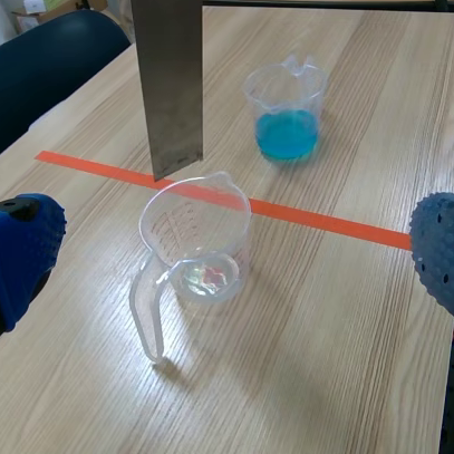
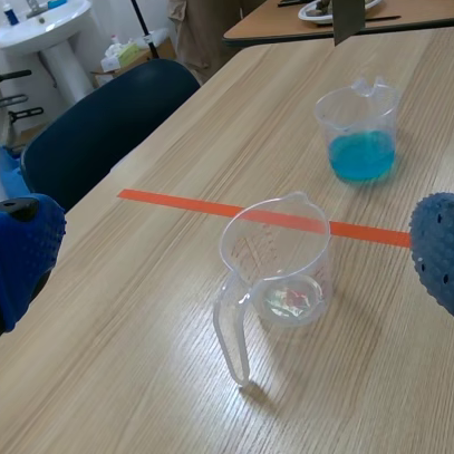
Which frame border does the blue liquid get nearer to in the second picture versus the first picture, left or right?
right
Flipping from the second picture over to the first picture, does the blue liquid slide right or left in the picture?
left
